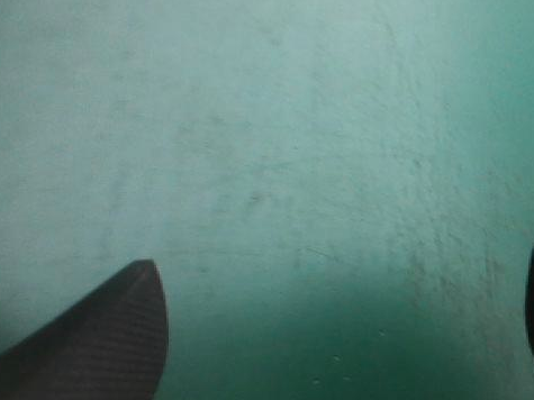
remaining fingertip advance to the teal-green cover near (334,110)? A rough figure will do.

About 0.17 m along the axis.

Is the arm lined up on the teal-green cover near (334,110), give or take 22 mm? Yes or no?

Yes.

